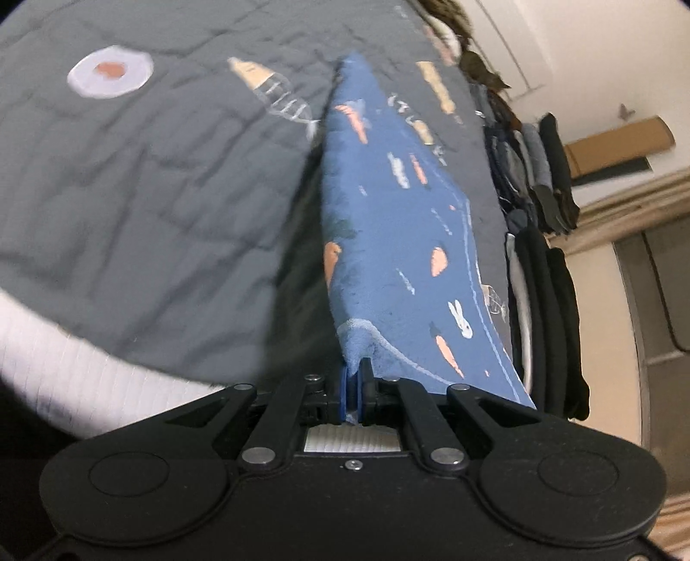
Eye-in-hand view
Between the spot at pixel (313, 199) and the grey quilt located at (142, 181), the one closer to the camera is the grey quilt located at (142, 181).
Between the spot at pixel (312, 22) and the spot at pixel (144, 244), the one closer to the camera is the spot at pixel (144, 244).
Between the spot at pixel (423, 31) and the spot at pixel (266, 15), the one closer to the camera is the spot at pixel (266, 15).
